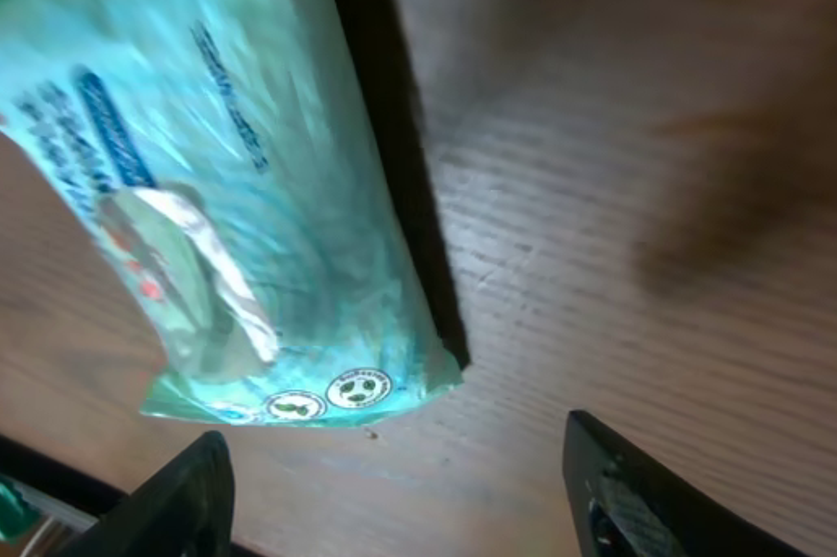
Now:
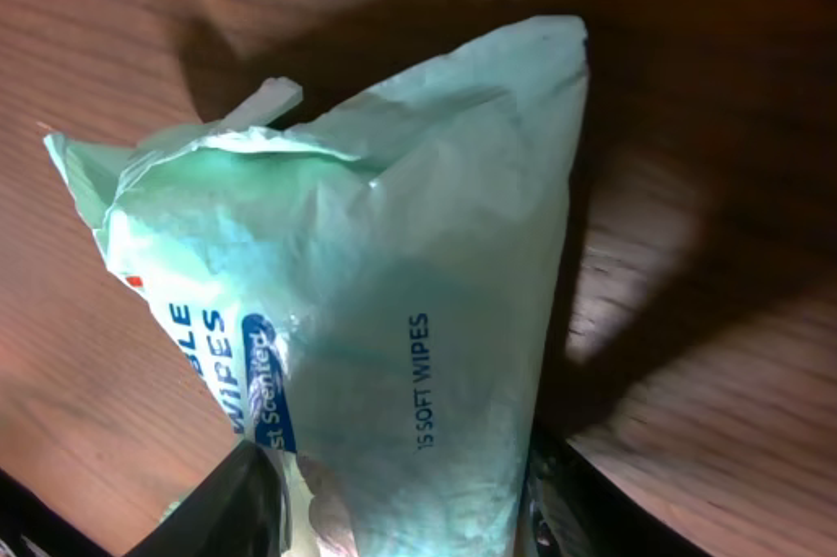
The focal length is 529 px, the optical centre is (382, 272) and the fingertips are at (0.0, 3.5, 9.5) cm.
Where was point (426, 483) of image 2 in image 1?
[284, 212]
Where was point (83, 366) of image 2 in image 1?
out of view
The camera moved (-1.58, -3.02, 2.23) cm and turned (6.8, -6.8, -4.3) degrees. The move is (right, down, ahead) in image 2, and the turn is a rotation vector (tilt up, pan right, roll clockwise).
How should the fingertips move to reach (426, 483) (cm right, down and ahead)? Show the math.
In image 1: (284, 212)
Lens distortion: small
With the camera's turn undone = (284, 212) rotated by (-6.8, 6.8, 4.3) degrees = (351, 271)
Shift in y = 271 − 483 = -212 px
Pixels from centre = 271 − 272 = -1 px
Depth = (focal length × move down − pixels from centre × move ahead) / shift = (529 × (-3.02) − (-1) × 2.23) / (-212) = (-1597.58 − (-2.23)) / (-212) = -1595.35 / (-212) = 7.5 cm
Right of the camera = (x − centre x) × depth / focal length = (426 − 382) × 7.5 / 529 = 0.6 cm
Down from the camera = (y − centre y) × depth / focal length = (483 − 272) × 7.5 / 529 = 3.0 cm
From the fingertips = (right, down, depth) − fingertips = (0.6, 3.0, 7.5) − (0.0, 3.5, 9.5) = (0.6, -0.5, -2.0) cm
Between the fingers? maybe
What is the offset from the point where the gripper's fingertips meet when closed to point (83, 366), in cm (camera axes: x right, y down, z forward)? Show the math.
In image 1: out of view, so can't triangulate
Depth by eye ≈ 18.6 cm
Right of the camera = (x − centre x) × depth / focal length = (83 − 382) × 18.6 / 529 = -10.5 cm
Down from the camera = (y − centre y) × depth / focal length = (366 − 272) × 18.6 / 529 = 3.3 cm
From the fingertips = (right, down, depth) − fingertips = (-10.5, 3.3, 18.6) − (0.0, 3.5, 9.5) = (-10.5, -0.2, 9.1) cm
Between the fingers? no
